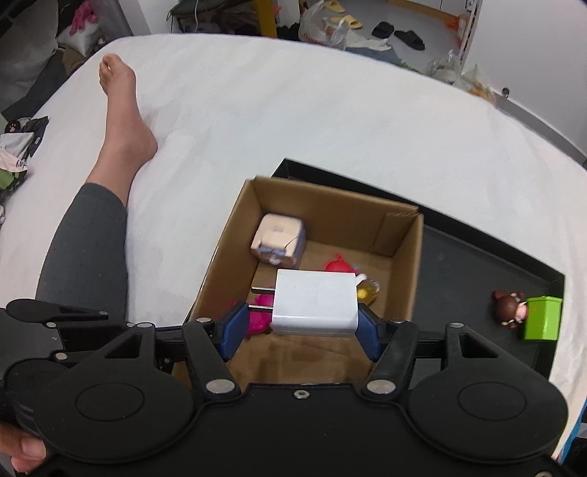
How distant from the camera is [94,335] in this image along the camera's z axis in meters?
0.138

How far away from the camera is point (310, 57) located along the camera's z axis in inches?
19.96

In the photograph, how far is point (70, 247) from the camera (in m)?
0.267

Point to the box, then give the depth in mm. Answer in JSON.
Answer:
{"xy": [407, 264], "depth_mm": 217}

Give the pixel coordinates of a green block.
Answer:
(540, 317)

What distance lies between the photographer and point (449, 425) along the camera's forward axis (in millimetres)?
40

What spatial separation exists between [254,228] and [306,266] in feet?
0.231

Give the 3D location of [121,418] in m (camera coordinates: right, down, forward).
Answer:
(-0.037, 0.036, 0.039)

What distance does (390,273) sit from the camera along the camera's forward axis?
27.6cm

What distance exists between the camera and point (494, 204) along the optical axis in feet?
1.085

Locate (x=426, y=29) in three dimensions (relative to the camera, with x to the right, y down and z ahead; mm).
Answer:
(931, -1611, 1419)

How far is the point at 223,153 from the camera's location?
401mm

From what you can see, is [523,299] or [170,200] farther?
[170,200]

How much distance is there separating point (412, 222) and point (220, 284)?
0.573ft

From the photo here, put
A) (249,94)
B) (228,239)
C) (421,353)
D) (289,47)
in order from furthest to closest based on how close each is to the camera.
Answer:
(289,47) → (249,94) → (228,239) → (421,353)

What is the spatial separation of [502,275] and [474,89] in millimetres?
1185

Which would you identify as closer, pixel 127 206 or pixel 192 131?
pixel 127 206

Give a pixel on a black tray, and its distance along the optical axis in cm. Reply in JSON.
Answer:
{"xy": [476, 264], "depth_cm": 28.9}

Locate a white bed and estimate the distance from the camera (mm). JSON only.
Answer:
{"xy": [294, 110], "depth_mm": 431}

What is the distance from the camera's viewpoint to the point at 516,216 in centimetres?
31.9

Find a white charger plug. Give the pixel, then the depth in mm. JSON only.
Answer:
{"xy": [315, 303], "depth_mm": 133}

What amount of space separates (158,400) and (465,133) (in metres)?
0.517
